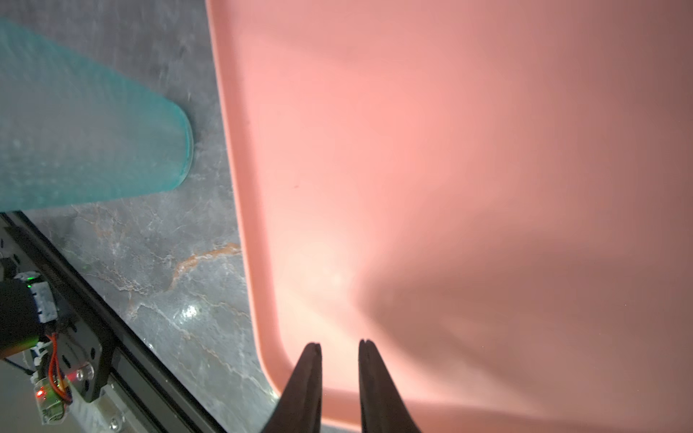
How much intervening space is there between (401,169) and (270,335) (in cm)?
11.7

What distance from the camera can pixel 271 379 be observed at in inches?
5.67

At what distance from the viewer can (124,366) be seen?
0.689 ft

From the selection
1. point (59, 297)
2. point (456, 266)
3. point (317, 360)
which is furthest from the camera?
point (59, 297)

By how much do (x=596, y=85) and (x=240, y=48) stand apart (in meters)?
0.163

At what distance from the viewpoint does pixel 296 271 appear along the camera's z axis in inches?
5.39

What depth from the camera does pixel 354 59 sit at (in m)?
0.116

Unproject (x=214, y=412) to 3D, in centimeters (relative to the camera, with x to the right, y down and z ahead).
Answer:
(-8.9, 13.3, 17.5)

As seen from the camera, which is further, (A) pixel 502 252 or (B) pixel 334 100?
(B) pixel 334 100

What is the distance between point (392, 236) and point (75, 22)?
1.009ft

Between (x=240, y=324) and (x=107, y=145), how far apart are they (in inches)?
4.64

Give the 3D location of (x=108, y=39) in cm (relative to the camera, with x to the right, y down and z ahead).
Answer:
(-17.9, -12.8, 18.9)

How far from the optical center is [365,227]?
12.0 cm

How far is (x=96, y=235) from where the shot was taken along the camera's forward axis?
21.5 cm

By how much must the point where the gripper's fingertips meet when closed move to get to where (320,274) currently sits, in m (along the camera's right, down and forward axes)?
(-0.009, -0.020, 0.037)

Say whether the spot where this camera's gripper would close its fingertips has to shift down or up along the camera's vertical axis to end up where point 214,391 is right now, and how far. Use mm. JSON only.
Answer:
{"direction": "down", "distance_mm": 68}

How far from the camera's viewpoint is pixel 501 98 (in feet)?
0.314

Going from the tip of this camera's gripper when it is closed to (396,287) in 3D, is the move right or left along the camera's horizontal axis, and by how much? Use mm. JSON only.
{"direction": "right", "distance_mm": 29}

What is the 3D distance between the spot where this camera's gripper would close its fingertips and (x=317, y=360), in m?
0.013

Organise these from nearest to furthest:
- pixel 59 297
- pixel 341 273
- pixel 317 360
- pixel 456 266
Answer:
pixel 317 360 → pixel 456 266 → pixel 341 273 → pixel 59 297

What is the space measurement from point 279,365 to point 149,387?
13.9 cm

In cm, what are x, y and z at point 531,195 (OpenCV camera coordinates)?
(7.5, -0.7, 9.4)

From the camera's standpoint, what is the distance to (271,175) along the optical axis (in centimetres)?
13.8

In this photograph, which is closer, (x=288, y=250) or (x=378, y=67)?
(x=378, y=67)

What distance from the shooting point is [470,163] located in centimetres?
10.1

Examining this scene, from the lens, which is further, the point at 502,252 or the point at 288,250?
the point at 288,250

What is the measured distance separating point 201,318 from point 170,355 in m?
0.051
